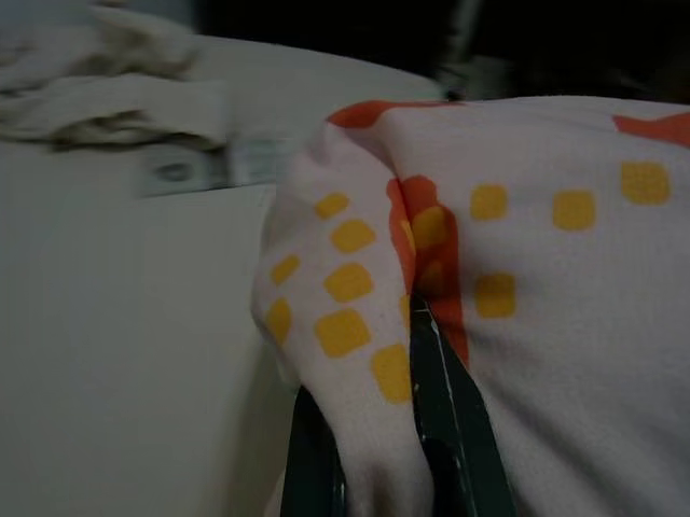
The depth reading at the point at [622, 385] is 7.3 centimeters.
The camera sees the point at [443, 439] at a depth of 6.4 centimeters.
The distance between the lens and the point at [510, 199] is 9.5 centimeters.
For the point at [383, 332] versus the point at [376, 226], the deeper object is the point at [376, 226].
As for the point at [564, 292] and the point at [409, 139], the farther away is the point at [409, 139].
